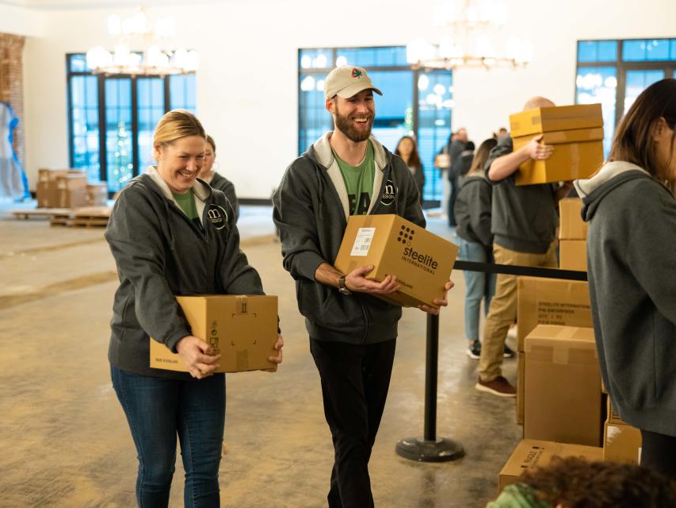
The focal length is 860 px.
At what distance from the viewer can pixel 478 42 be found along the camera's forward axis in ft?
39.8

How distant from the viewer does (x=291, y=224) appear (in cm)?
258

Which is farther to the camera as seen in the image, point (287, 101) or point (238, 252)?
point (287, 101)

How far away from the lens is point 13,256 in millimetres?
10128

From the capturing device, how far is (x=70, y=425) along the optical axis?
4172 millimetres

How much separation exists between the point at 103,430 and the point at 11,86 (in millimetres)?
16487

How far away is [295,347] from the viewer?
5831mm

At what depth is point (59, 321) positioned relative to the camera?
21.6 feet

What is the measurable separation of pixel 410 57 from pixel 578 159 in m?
8.69

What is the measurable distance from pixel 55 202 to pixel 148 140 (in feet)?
11.2

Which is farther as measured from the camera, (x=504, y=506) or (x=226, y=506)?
(x=226, y=506)

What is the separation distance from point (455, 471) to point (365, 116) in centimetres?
172

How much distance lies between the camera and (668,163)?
1.89m

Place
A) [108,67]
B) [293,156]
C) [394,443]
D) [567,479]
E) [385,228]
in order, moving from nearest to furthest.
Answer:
[567,479]
[385,228]
[394,443]
[108,67]
[293,156]

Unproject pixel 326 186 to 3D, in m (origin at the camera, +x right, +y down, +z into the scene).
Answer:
(-0.03, -0.20, 2.60)

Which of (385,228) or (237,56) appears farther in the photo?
(237,56)

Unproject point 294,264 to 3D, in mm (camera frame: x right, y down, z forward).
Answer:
(-131, 32, 2570)

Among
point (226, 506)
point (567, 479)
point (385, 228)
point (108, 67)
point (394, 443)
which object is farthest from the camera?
point (108, 67)

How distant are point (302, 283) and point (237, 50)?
15.3 metres

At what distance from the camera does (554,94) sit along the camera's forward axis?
49.3 feet

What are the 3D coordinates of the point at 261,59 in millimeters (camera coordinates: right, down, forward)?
(-1531, -3874, 17089)

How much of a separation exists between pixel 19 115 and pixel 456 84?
389 inches

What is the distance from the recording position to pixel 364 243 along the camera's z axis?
246cm
